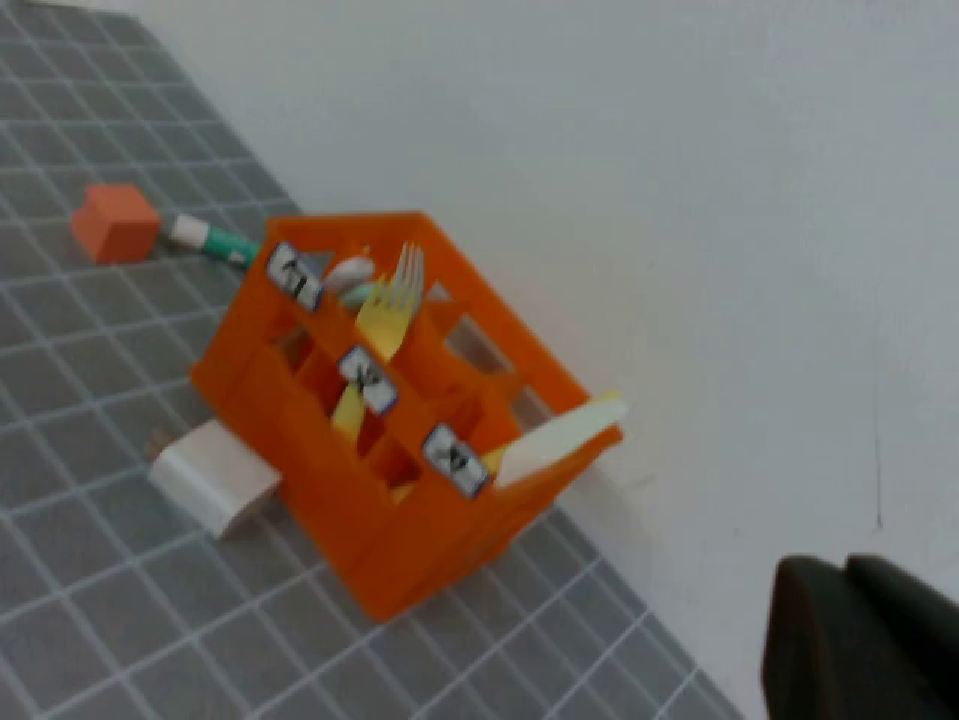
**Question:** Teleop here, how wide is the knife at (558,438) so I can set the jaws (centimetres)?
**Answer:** 2.0 cm.

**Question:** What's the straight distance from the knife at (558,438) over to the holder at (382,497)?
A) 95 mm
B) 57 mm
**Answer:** A)

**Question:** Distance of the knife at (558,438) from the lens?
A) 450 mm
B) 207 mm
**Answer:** A)

